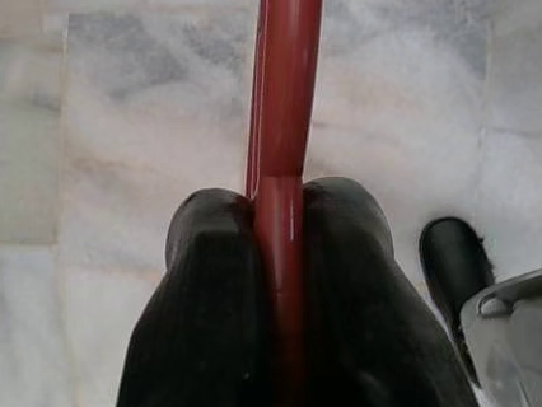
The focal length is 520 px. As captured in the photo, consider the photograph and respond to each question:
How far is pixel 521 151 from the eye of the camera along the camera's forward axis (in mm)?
580

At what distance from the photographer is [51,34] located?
698 millimetres

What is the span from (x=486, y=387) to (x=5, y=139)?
26.95 inches

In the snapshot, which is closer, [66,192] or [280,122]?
[280,122]

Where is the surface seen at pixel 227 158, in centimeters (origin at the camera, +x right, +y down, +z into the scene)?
(-5.5, -5.7, 64.9)

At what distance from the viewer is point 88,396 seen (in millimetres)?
723

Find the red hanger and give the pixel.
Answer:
[289, 27]

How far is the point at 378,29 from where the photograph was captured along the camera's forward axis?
1.969 feet

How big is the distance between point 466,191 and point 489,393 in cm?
29.1

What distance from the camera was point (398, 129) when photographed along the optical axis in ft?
1.977

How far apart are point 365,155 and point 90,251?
1.286 ft

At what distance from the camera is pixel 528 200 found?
1.910 feet

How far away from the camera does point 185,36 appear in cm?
65.2

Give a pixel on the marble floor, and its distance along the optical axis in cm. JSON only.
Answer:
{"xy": [141, 64], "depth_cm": 66.8}

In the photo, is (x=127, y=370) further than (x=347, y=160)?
No

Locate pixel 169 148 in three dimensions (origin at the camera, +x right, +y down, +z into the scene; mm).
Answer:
(-132, -72, 666)

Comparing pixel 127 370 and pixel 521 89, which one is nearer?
pixel 127 370

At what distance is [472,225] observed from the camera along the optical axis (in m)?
0.596

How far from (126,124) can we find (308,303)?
2.138ft
